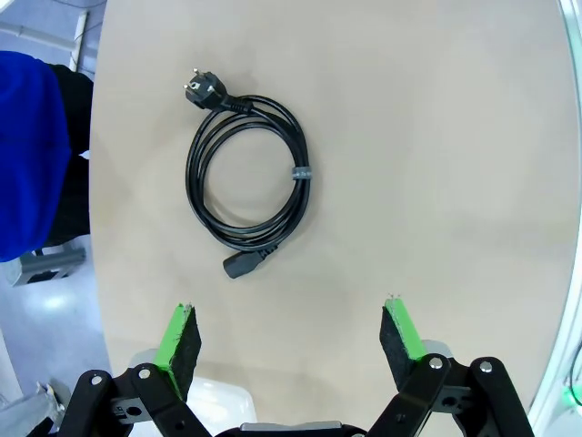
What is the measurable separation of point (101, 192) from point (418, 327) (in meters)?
0.423

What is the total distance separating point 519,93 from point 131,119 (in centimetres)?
44.2

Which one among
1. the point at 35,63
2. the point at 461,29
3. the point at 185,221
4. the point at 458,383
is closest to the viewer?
the point at 458,383

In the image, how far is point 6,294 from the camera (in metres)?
2.000

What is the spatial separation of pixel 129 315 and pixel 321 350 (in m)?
0.266

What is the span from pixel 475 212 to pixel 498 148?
6.7 cm

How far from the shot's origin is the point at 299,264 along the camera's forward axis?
13.16 inches

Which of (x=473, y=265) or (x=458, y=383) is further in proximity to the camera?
(x=473, y=265)

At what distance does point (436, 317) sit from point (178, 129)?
1.132 ft

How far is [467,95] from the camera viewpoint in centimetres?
26.7

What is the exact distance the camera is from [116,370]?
43.9cm

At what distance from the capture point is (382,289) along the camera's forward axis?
1.032 ft

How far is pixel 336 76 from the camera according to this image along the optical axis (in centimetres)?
29.9

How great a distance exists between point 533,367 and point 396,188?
267 mm

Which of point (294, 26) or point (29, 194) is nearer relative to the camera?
point (294, 26)

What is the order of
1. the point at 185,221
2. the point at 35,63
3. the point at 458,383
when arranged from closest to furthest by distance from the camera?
1. the point at 458,383
2. the point at 185,221
3. the point at 35,63

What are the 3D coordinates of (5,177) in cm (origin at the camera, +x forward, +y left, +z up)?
(38.6, 45.7, 7.5)

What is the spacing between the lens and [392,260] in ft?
1.012

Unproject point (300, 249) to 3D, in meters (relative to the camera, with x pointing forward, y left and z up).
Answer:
(0.332, -0.012, -0.025)

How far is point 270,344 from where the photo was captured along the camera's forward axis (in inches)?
14.00

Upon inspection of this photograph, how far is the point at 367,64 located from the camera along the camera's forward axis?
0.949 ft

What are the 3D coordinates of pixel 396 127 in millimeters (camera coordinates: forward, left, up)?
(291, -102, 92)
